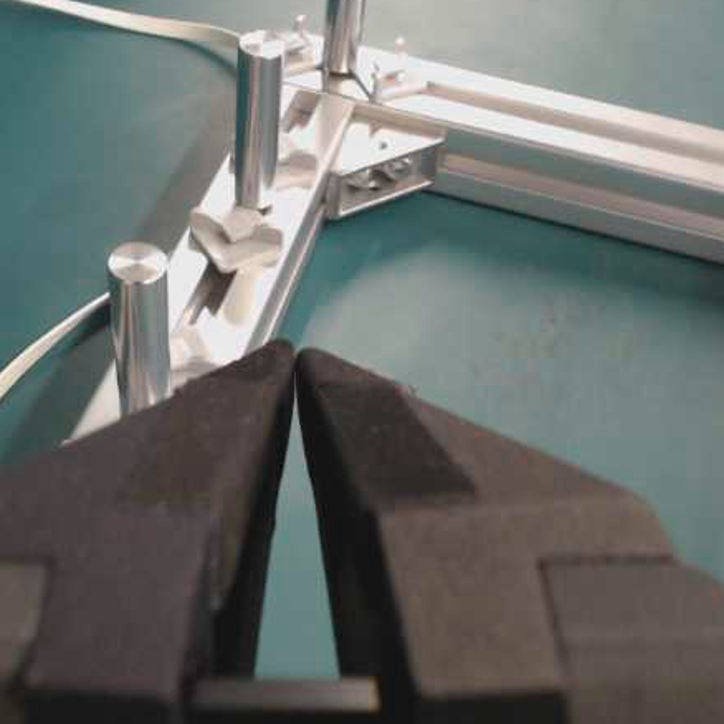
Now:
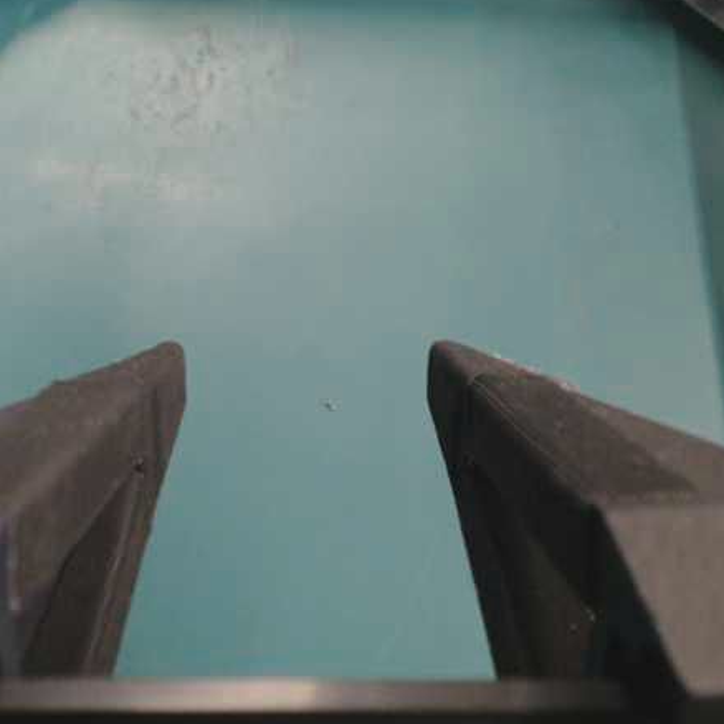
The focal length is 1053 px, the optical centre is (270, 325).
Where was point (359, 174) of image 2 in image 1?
[706, 476]
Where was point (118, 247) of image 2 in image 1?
hidden
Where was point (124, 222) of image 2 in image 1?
hidden
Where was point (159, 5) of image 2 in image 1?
[502, 266]
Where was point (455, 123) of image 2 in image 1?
out of view
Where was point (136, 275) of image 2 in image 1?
hidden
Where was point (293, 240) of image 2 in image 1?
hidden
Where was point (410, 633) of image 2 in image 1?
out of view
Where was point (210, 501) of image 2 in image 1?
out of view
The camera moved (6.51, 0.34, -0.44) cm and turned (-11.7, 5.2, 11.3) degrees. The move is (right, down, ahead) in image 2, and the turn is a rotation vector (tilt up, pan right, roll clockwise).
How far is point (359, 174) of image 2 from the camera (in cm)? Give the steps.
In image 1: (706, 476)
Lens distortion: small
Without the rotation = (706, 476) rotated by (11.7, -5.2, -11.3) degrees = (597, 184)
Parallax in x = 597 - 359 = 238 px
Pixels from centre = 597 - 270 = 327 px
Depth = (focal length × move right - pixels from centre × move ahead) / parallax = (1053 × 6.51 - 327 × (-0.44)) / 238 = (6855.03 - (-143.88)) / 238 = 6998.91 / 238 = 29.4 cm
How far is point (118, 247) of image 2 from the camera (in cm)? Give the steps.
In image 1: hidden, so can't triangulate
Depth ≈ 27.7 cm
